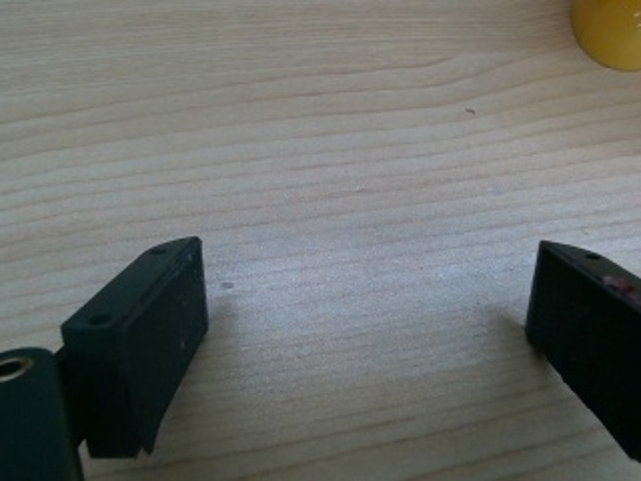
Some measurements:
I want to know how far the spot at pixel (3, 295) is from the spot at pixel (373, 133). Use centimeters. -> 10.8
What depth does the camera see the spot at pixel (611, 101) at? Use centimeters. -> 13.8
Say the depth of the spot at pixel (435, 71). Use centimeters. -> 14.5
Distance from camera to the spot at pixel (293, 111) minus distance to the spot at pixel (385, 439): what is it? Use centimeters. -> 4.5
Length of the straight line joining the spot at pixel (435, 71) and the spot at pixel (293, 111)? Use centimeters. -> 5.0
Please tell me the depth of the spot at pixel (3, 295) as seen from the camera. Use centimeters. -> 10.7
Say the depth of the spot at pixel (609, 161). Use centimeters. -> 12.6
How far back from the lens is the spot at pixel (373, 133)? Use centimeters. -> 13.2
